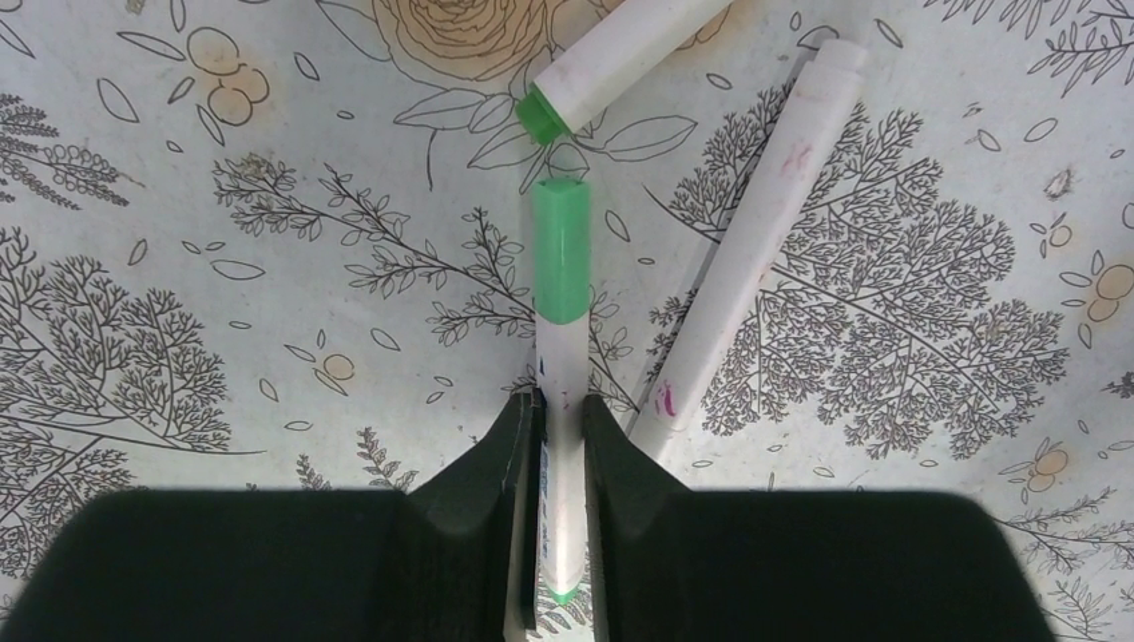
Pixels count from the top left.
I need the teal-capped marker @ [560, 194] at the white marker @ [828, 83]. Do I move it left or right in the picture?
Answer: Right.
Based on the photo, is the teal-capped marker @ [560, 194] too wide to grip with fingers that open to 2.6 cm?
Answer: No.
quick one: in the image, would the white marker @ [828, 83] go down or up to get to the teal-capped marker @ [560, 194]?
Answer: Down.
